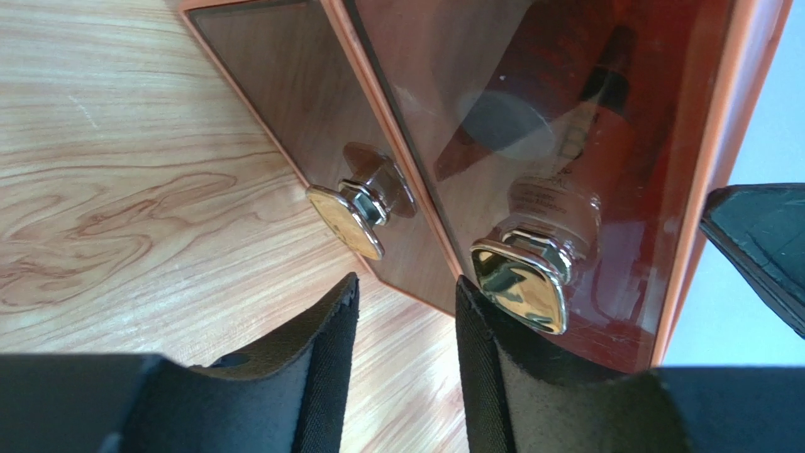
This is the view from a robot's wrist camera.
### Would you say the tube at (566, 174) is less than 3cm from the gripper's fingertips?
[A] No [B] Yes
A

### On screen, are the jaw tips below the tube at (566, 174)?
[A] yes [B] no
A

